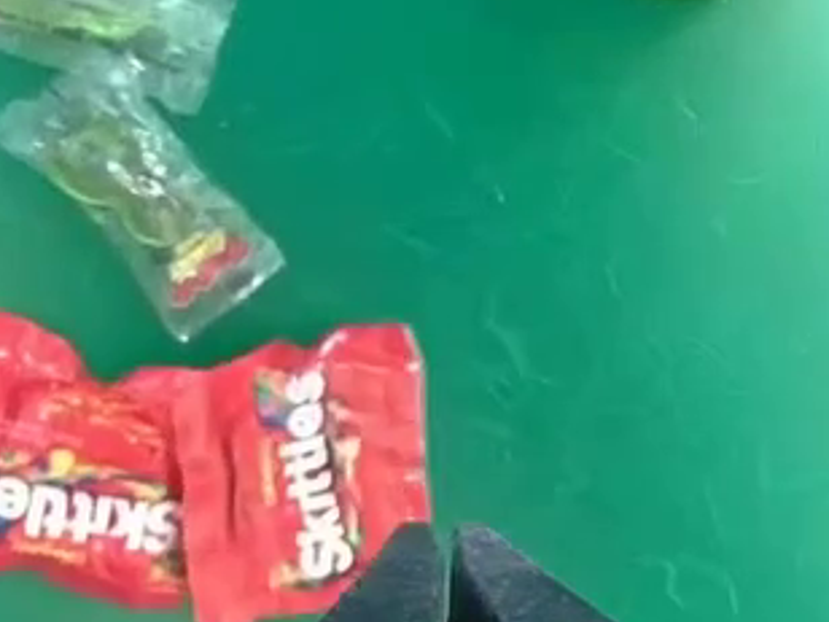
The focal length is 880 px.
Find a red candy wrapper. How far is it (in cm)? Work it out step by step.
Position in the image: (294, 418)
Edge pixels: (183, 492), (424, 469)
Size in pixels = √((424 - 183)² + (492 - 469)²) = 242 px
Actual size ≈ 7.0 cm
Depth = focal length · actual size / size in pixels = 880 · 7.0 / 242 = 25.5 cm
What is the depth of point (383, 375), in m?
0.25
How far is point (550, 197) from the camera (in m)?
0.27
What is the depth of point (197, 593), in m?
0.24
